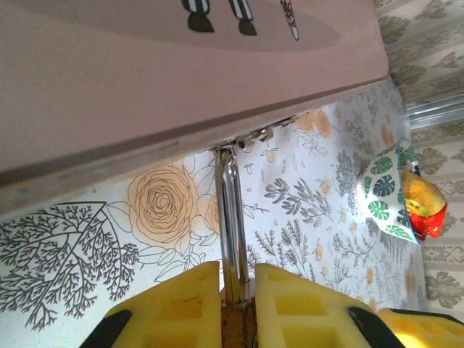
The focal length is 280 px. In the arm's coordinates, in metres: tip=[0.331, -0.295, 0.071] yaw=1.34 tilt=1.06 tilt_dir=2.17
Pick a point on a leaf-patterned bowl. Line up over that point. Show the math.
Leaf-patterned bowl: pixel (380, 197)
Spot straight below the gripper: (149, 270)
Error right in the image ≈ 0.244 m
Error up in the image ≈ 0.057 m
Image right, in the arm's axes = (cos(yaw), sin(yaw)) = (cos(1.34), sin(1.34)) = (0.229, 0.973)
Image up, in the arm's axes = (-sin(yaw), cos(yaw)) = (-0.973, 0.229)
Move = error right · image right + error up · image up = 0.244 · (0.229, 0.973) + 0.057 · (-0.973, 0.229) = (0.000, 0.250) m
Target = tip + move = (0.331, -0.295) + (0.000, 0.250) = (0.331, -0.045) m
Length of the move = √(0.000² + 0.250²) = 0.250 m
Already lined up (within 0.02 m)? 0.250 ≥ 0.02, so no
